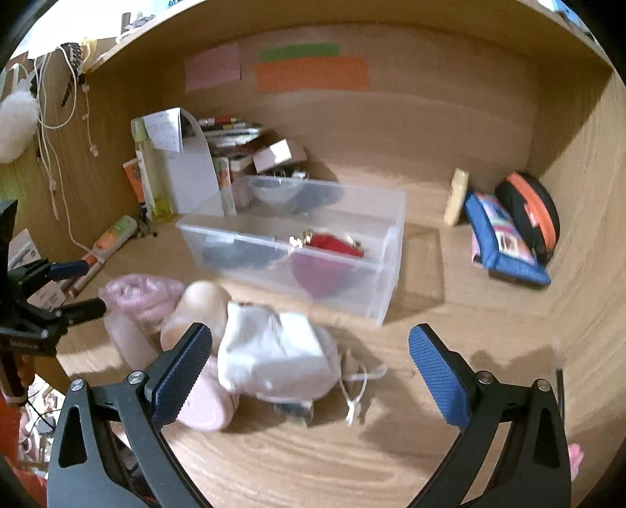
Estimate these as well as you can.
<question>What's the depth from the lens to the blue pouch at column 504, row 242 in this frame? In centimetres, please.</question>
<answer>23.2 cm.</answer>
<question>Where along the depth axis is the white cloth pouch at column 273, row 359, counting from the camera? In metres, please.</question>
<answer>0.144 m.</answer>
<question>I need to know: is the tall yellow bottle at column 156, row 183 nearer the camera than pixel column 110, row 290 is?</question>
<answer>Nope.</answer>
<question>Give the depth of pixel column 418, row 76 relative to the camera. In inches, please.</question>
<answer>10.7 in.</answer>
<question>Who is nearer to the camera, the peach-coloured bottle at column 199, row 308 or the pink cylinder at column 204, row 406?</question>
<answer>The pink cylinder.</answer>
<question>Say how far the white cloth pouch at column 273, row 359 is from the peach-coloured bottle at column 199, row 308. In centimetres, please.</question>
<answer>7.8 cm.</answer>
